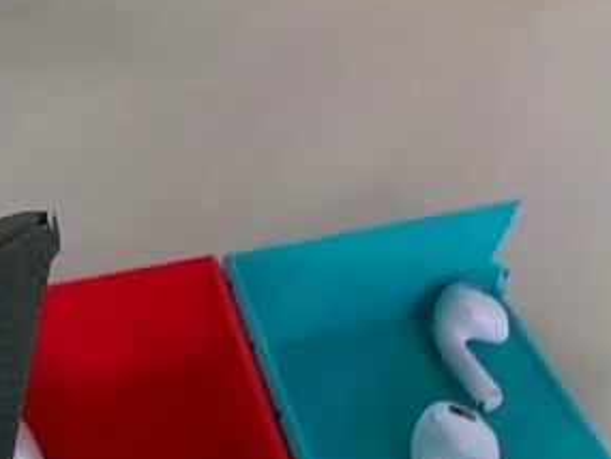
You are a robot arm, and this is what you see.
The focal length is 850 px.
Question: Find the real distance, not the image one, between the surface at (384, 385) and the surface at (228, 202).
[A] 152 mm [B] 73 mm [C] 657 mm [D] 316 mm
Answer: [B]

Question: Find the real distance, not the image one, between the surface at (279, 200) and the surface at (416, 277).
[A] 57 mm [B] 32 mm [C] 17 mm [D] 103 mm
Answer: [A]

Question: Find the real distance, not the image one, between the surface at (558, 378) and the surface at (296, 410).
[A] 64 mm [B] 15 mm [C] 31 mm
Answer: [A]

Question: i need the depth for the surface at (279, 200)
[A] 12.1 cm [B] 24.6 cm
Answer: [B]

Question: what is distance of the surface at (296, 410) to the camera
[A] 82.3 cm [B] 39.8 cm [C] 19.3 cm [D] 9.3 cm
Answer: [C]

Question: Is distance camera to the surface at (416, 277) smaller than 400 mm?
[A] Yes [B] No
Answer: [A]

